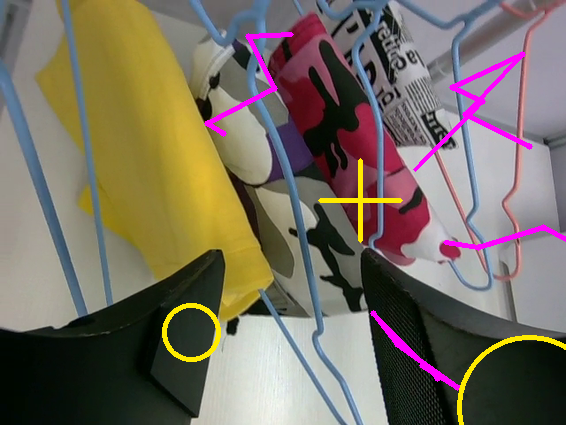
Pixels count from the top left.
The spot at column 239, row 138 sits 289 millimeters from the camera.
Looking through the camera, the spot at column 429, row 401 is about 75 millimeters away.
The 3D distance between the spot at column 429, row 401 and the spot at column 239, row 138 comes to 248 millimeters.
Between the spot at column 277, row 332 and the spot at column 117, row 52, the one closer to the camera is the spot at column 117, row 52.
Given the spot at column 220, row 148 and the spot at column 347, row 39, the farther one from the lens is the spot at column 347, row 39.
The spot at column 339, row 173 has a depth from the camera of 352 millimeters.
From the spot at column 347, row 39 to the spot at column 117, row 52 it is 262 millimeters.
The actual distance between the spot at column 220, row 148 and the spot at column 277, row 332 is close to 306 millimeters.
